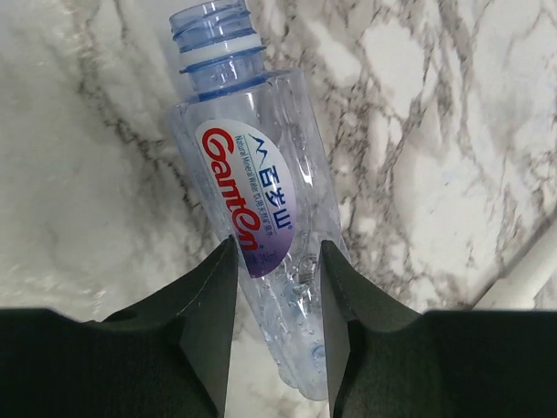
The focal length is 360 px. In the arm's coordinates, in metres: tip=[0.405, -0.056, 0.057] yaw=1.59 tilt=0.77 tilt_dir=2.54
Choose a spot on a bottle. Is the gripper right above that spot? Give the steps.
Bottle: at (247, 132)
Spot straight below the gripper: (279, 248)
Error right in the image ≈ -0.016 m
Error up in the image ≈ 0.049 m
Image right, in the arm's axes = (cos(yaw), sin(yaw)) = (cos(1.59), sin(1.59)) = (-0.019, 1.000)
Image up, in the arm's axes = (-sin(yaw), cos(yaw)) = (-1.000, -0.019)
Move = error right × image right + error up × image up = -0.016 × (-0.019, 1.000) + 0.049 × (-1.000, -0.019) = (-0.049, -0.017) m
New position = tip + move = (0.405, -0.056) + (-0.049, -0.017) = (0.356, -0.073) m
Distance to move = √((-0.049)² + (-0.017)²) = 0.052 m
Lined up (within 0.02 m)? 0.052 ≥ 0.02, so no
